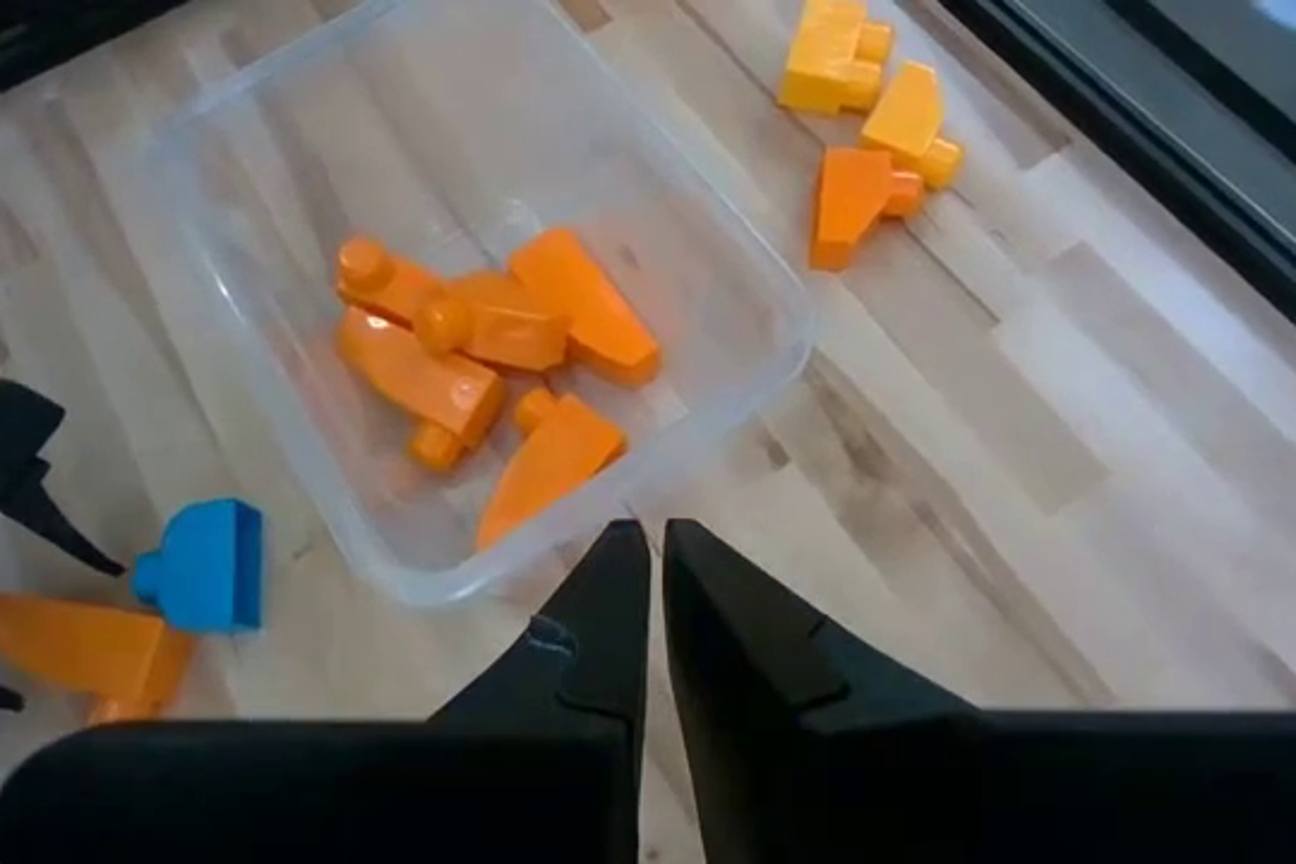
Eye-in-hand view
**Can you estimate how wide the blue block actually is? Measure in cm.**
6 centimeters

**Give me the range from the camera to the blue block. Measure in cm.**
38 centimeters

